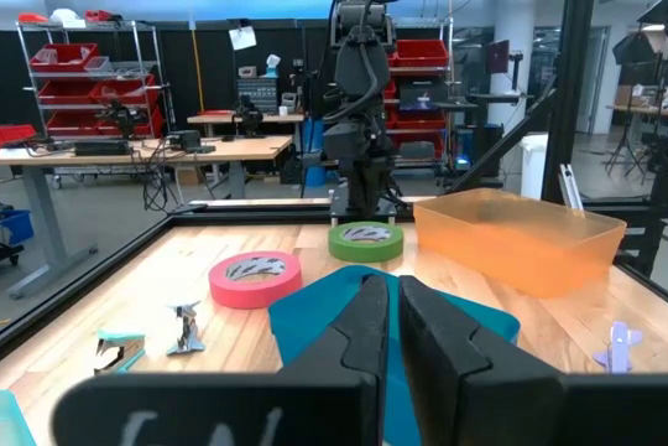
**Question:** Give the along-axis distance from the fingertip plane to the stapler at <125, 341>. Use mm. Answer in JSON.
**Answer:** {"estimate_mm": 243}

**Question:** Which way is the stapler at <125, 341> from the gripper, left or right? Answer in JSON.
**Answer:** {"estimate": "left"}

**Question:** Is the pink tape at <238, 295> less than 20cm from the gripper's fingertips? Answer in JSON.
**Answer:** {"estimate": false}

